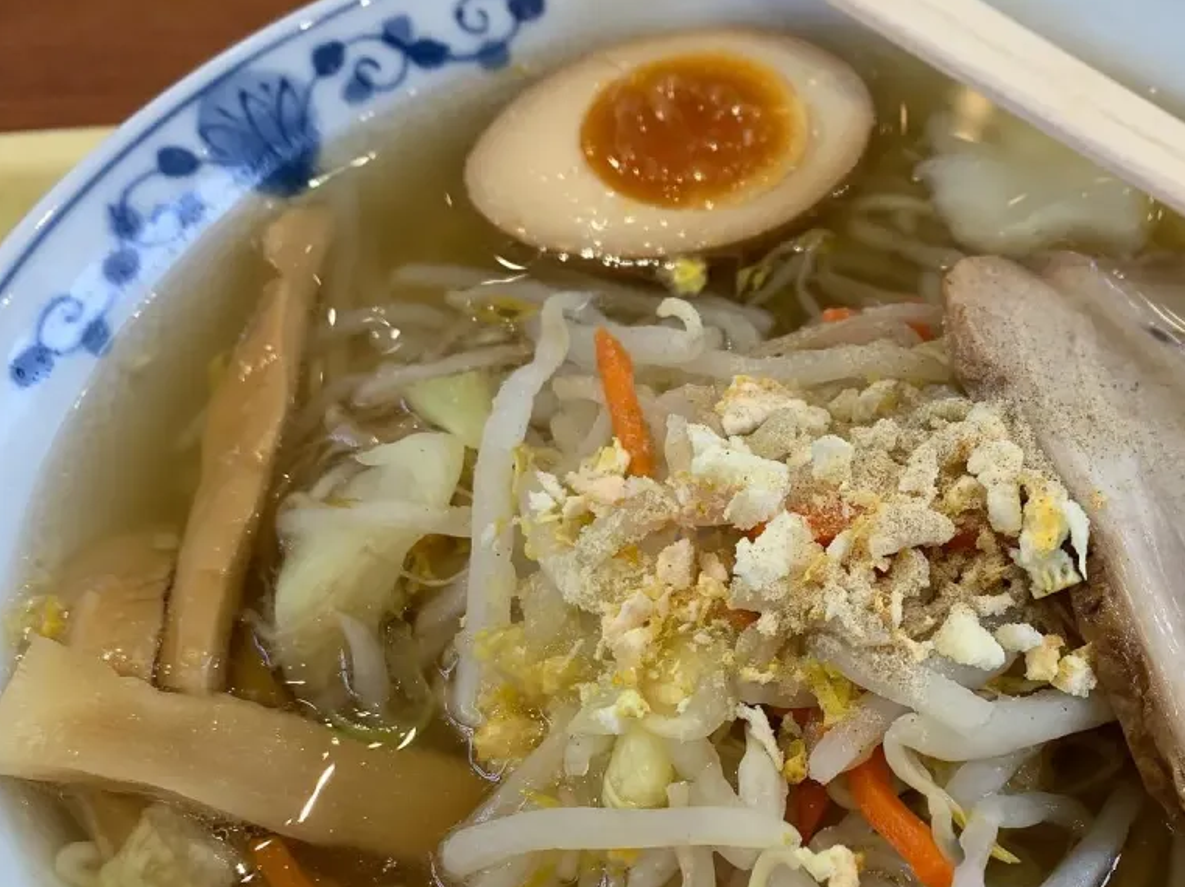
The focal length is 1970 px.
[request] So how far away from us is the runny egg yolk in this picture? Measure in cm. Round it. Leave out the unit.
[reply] 26
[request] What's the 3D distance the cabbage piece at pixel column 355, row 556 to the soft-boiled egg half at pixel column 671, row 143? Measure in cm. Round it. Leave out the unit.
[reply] 7
